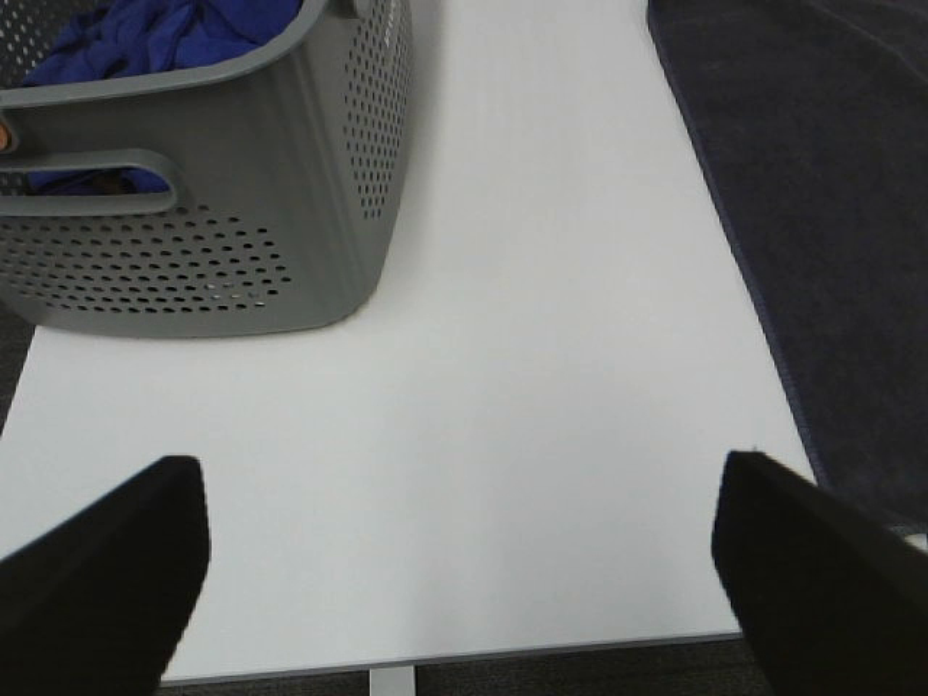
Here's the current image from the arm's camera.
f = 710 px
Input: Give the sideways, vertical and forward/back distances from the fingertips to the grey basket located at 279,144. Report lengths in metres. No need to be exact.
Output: Left: 0.07 m, up: 0.03 m, forward: 0.21 m
